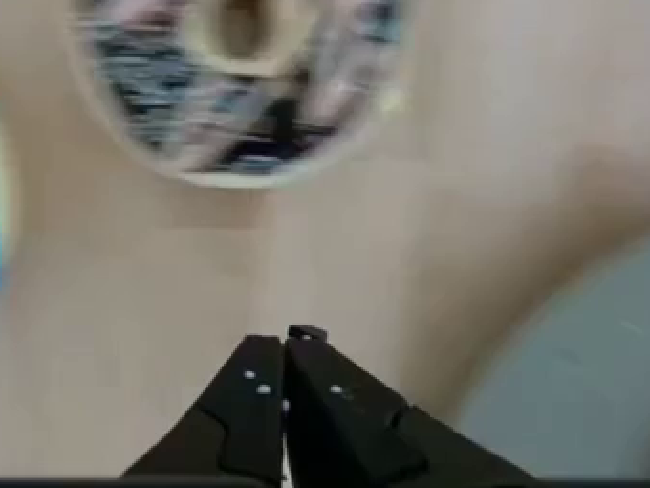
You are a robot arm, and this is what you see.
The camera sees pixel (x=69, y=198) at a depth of 17 centimetres.
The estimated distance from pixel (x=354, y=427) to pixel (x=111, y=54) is 11 centimetres.
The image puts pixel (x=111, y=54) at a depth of 14 centimetres.
